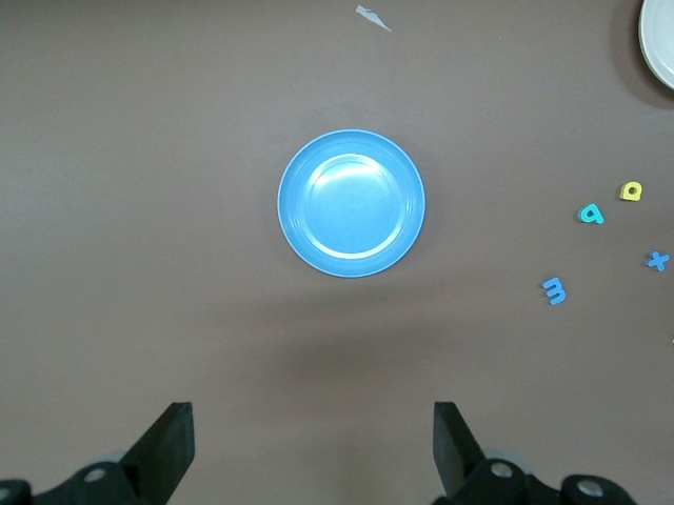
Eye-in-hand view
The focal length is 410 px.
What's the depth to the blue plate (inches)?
Approximately 22.2 in.
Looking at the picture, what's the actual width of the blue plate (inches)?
Approximately 7.8 in.
